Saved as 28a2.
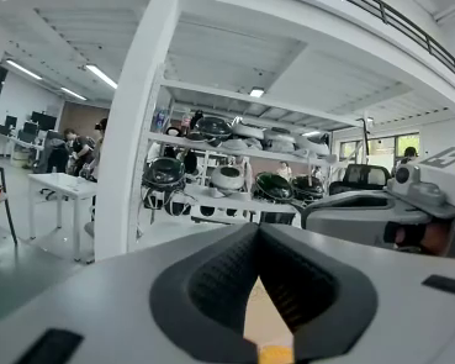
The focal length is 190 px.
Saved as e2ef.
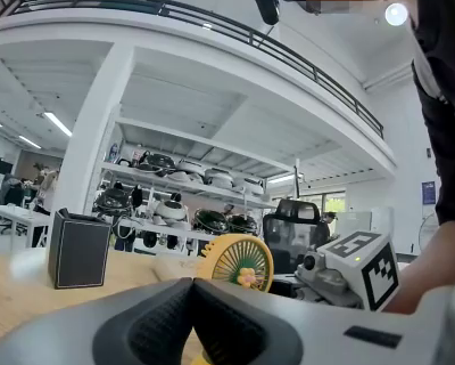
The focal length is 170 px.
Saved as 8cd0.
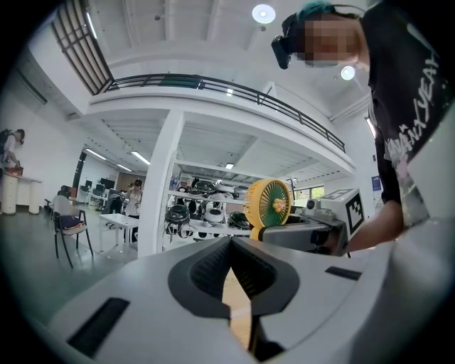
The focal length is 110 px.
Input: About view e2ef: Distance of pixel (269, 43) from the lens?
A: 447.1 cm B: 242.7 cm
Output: B: 242.7 cm
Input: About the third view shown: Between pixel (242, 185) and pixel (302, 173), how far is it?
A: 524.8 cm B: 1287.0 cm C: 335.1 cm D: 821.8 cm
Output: C: 335.1 cm
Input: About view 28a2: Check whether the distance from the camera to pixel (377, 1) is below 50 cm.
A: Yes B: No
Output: B: No
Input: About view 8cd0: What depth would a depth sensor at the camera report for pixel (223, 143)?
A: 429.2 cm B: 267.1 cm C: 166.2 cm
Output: B: 267.1 cm
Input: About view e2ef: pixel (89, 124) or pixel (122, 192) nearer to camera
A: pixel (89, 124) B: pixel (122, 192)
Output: A: pixel (89, 124)
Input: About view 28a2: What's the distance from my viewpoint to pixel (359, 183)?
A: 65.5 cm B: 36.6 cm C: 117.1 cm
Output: C: 117.1 cm
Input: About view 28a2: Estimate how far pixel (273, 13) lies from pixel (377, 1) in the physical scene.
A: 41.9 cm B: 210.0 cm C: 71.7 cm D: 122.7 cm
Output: B: 210.0 cm
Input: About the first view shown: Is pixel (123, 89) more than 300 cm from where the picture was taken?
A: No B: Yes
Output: A: No
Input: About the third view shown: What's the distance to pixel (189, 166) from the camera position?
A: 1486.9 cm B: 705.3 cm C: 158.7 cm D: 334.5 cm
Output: C: 158.7 cm
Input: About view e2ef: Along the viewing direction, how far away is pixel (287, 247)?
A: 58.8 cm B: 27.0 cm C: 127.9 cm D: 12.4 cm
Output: C: 127.9 cm
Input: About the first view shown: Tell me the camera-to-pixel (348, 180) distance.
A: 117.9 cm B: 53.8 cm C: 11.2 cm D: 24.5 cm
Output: A: 117.9 cm
